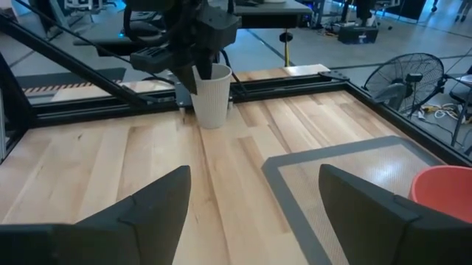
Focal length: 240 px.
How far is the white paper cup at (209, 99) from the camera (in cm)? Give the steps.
Real size ≈ 12.1 cm
Opposite edges: (207, 128), (212, 65)
Size in the image = √((212 − 207)² + (128 − 65)²) = 63 px
Distance = focal length × real size / size in the image = 240 × 12.1 / 63 = 46.1 cm
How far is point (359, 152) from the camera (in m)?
0.418
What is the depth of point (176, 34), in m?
0.322
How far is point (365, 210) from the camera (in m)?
0.075
